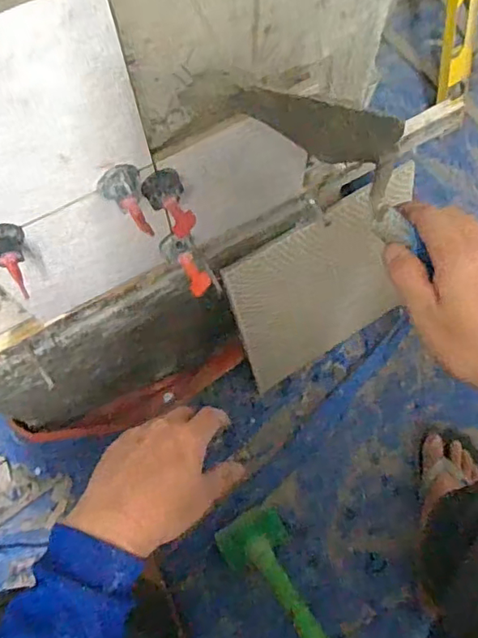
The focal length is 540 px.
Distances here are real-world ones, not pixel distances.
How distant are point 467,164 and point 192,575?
0.887m

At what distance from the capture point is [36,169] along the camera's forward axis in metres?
0.348

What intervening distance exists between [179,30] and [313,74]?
14.3 centimetres

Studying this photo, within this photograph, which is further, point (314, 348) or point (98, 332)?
point (314, 348)

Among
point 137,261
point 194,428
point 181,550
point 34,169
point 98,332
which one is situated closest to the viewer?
point 34,169

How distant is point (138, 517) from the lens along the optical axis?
34.2cm

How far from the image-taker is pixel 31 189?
35.9 centimetres

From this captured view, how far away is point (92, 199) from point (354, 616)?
2.209 feet

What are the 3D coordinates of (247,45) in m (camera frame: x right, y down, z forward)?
(0.006, -0.193, 0.383)

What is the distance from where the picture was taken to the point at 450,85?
38.90 inches

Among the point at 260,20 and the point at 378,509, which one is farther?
the point at 378,509

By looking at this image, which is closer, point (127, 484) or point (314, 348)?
point (127, 484)

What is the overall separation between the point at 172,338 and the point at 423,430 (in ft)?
1.398

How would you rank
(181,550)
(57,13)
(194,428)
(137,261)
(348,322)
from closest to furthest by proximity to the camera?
1. (57,13)
2. (194,428)
3. (137,261)
4. (181,550)
5. (348,322)

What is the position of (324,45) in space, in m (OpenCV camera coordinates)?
(0.067, -0.214, 0.423)

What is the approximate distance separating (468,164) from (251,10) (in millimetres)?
818

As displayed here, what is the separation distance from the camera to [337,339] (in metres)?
0.892

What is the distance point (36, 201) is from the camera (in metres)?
0.370

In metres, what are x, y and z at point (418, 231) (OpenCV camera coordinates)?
(0.124, -0.060, 0.370)

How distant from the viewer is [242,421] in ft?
2.807

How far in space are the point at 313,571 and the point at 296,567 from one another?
0.088 ft

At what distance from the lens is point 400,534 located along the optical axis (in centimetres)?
80.1

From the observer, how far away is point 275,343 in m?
0.804
